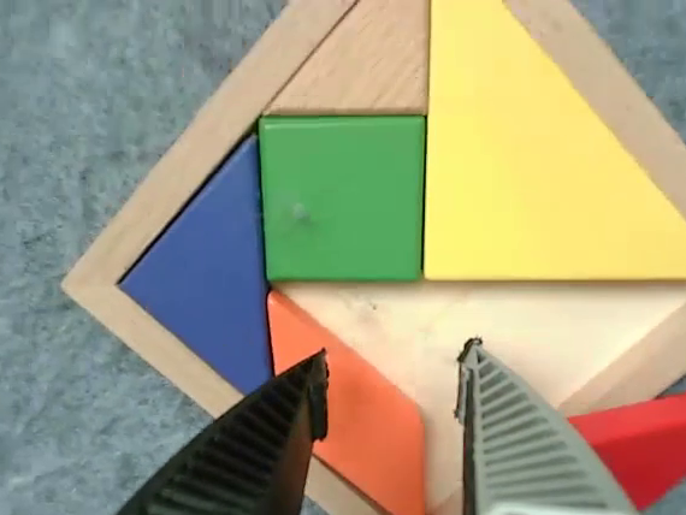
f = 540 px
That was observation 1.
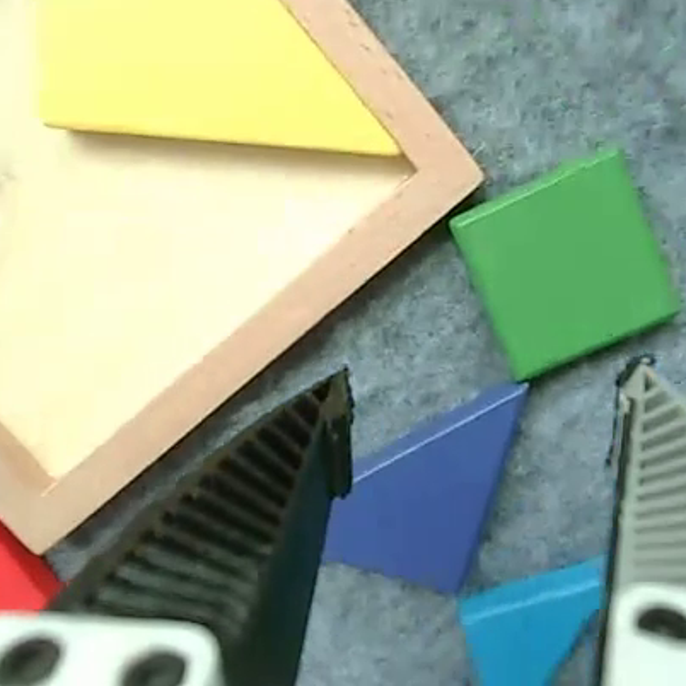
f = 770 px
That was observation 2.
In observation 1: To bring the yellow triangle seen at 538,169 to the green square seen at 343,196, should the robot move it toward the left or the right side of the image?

left

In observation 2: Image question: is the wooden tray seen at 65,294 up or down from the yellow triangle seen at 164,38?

down

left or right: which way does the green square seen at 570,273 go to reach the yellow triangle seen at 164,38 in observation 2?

left

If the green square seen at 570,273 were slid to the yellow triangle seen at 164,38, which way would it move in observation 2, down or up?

up

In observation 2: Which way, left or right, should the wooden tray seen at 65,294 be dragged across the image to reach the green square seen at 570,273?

right

